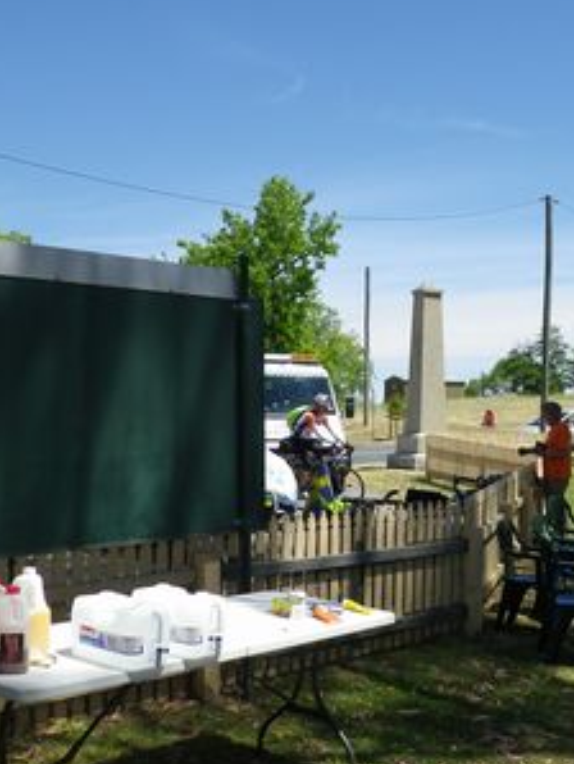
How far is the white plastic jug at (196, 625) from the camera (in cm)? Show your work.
Edge pixels: (196, 591), (196, 659)
Actual size: about 27.8 cm
Apparent size = 659 - 591 = 68 px
Focal length: about 1110 px
Depth = focal length * actual size / apparent size = 1110 * 27.8 / 68 = 453.8 cm
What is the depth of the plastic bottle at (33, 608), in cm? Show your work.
Edge pixels: (26, 565), (45, 664)
Actual size: about 37.8 cm
Apparent size = sqrt((45 - 26)^2 + (664 - 565)^2) = 101 px
Depth = focal length * actual size / apparent size = 1110 * 37.8 / 101 = 415.4 cm
